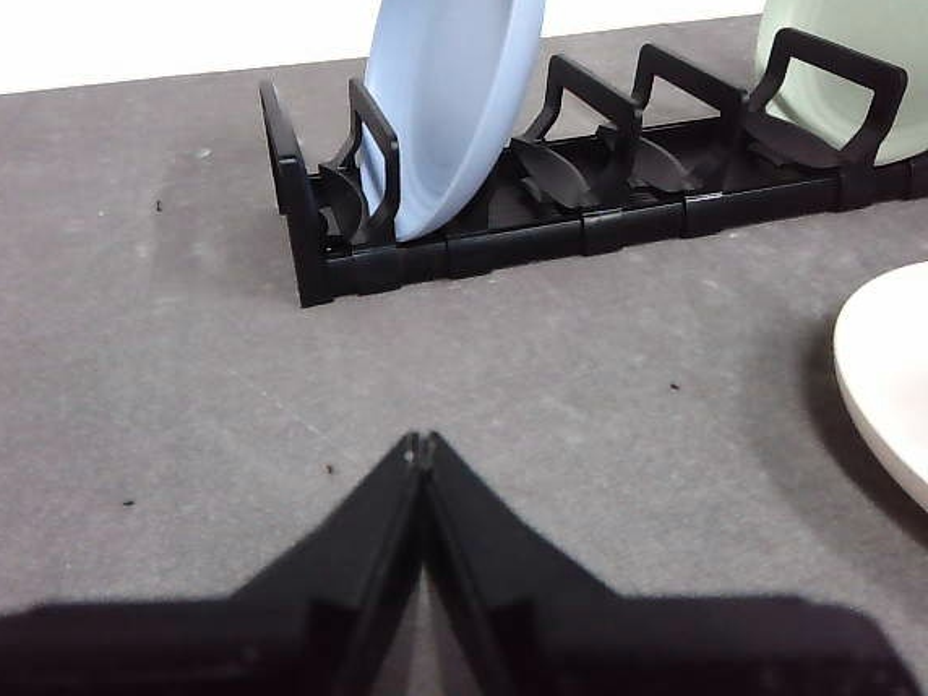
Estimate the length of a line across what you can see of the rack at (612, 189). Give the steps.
Actual span ~ 10.6 cm
Edge pixels: (582, 66), (614, 249)
Apparent span = sqrt((614 - 582)**2 + (249 - 66)**2) = 186 px
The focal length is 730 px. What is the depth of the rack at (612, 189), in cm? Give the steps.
Depth = focal length * actual span / apparent span = 730 * 10.6 / 186 = 41.6 cm
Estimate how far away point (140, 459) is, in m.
0.286
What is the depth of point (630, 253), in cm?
40.2
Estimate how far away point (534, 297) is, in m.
0.370
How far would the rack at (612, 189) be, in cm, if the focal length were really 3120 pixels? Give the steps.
Depth = focal length * actual span / apparent span = 3120 * 10.6 / 186 = 177.8 cm
